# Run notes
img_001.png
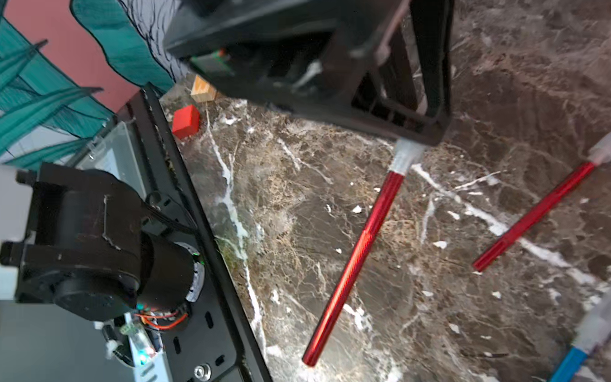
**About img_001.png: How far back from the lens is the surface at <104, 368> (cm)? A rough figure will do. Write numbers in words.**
Thirty centimetres

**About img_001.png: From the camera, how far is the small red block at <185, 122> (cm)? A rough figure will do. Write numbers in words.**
Thirty-eight centimetres

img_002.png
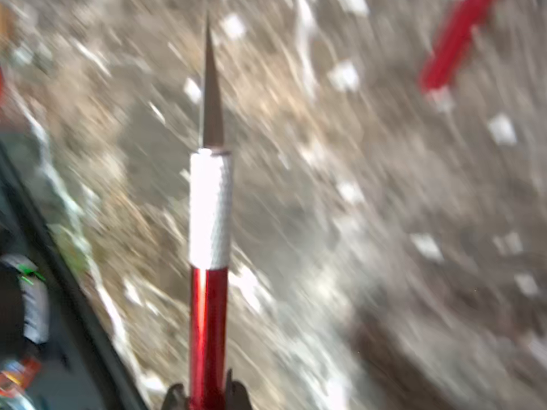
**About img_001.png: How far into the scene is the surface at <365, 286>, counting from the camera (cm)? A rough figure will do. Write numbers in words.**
Twenty-four centimetres

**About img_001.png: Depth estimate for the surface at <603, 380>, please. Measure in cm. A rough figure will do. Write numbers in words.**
Seventeen centimetres

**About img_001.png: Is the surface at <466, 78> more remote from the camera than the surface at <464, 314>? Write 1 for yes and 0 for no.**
1

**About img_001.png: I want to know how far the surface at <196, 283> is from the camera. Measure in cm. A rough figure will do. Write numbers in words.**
Twenty-eight centimetres

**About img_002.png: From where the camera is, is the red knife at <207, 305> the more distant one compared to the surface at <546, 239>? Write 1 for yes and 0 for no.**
0

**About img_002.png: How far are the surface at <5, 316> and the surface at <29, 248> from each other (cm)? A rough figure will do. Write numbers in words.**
Five centimetres

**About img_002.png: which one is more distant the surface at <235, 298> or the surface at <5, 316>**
The surface at <5, 316>

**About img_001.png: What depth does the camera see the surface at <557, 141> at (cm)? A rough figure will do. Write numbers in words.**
Twenty-three centimetres

